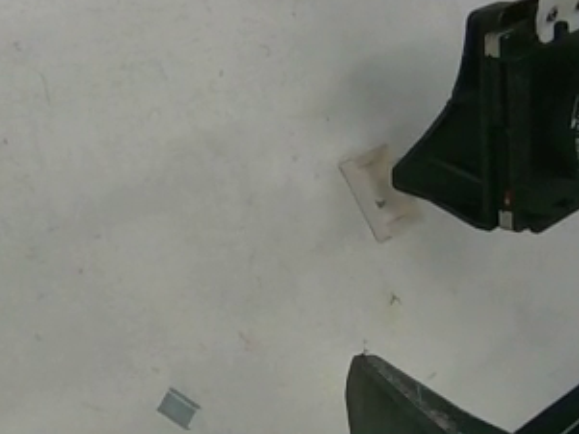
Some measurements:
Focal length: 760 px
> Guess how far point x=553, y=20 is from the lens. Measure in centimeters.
It's about 32.1 cm away.
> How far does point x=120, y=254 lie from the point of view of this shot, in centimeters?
37.7 cm from the camera.
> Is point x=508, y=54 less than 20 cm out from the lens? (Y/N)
N.
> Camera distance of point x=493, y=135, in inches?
The depth is 13.7 in.
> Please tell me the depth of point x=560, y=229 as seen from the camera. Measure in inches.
21.3 in.
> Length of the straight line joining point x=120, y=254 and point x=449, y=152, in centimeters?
They're about 17.0 cm apart.
